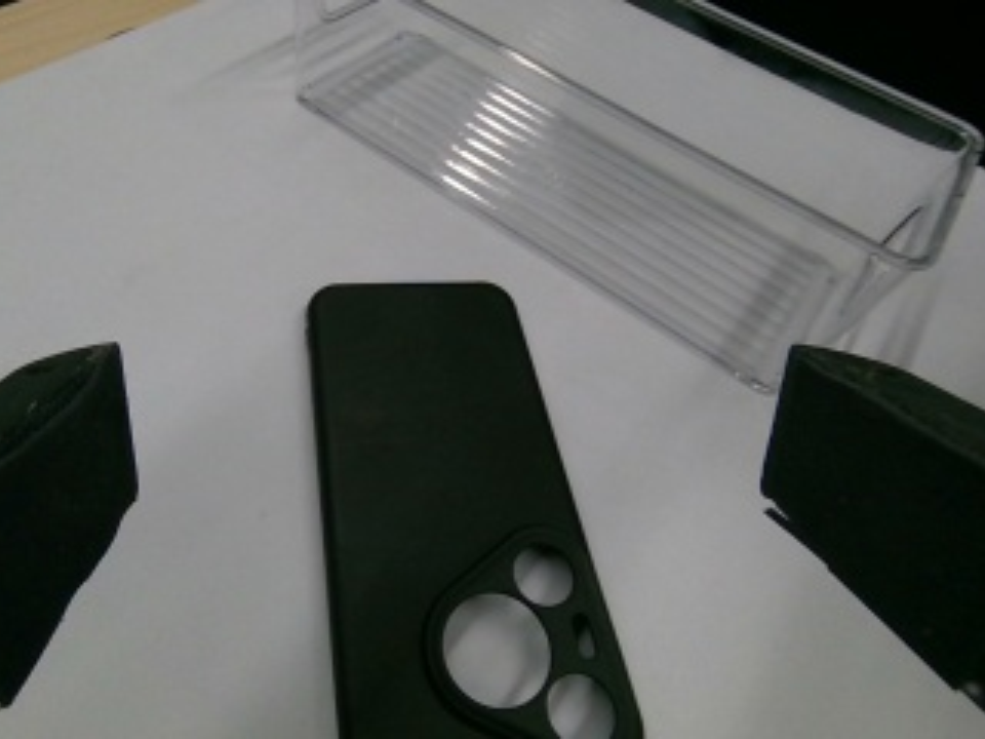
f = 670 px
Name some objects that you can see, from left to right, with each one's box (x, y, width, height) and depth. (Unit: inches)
- clear plastic tray: [299, 0, 683, 391], 8.4 in
- black phone case: [308, 283, 335, 456], 8.2 in

